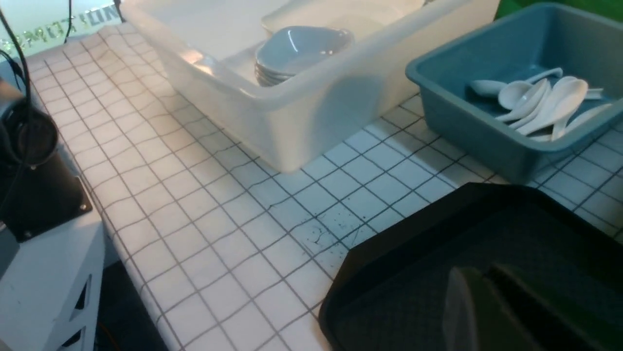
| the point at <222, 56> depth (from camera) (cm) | 81.0 |
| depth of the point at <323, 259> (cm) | 49.1 |
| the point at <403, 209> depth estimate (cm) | 53.7 |
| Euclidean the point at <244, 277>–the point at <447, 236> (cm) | 22.8 |
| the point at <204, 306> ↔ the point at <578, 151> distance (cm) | 51.0 |
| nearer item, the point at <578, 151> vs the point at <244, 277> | point at <244, 277> |
